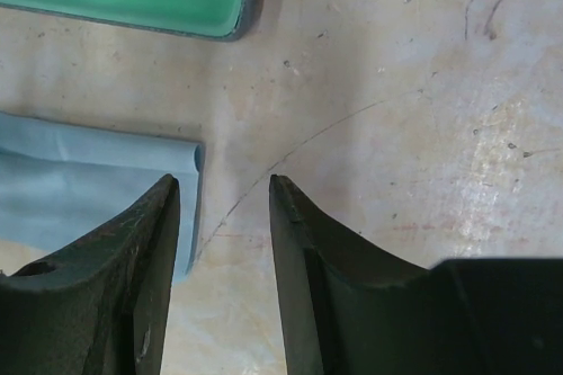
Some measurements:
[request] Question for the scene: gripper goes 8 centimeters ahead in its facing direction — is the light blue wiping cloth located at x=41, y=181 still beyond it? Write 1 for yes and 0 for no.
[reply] 0
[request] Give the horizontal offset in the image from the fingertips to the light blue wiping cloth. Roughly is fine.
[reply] left: 9 centimeters
